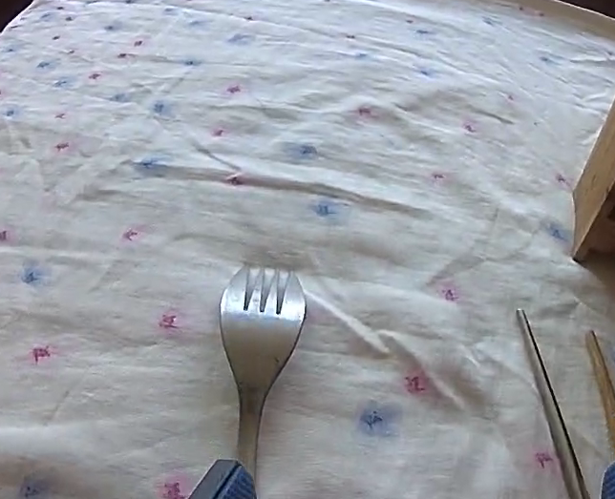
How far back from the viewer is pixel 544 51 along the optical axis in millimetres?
411

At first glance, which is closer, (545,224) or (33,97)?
(545,224)

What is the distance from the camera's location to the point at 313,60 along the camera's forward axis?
0.345 m

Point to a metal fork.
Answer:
(252, 450)

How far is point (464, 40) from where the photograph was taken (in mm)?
398

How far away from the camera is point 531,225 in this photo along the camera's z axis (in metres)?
0.261

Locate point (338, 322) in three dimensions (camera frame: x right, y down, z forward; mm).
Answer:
(11, 26, 210)

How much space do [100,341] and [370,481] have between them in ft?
0.332

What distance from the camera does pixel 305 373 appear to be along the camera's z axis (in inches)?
7.59

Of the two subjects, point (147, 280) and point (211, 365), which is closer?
point (211, 365)

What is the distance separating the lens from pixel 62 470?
0.159 metres

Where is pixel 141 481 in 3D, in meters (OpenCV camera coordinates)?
(-0.051, 0.066, 0.160)

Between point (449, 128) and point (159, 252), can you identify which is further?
point (449, 128)

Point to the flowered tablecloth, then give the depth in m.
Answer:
(166,145), 0.271 m

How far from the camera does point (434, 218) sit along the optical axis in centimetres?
25.4

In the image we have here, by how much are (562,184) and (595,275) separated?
6.7 centimetres

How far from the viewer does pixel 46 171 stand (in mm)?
252

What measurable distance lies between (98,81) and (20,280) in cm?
14.4

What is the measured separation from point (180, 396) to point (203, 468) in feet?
0.086
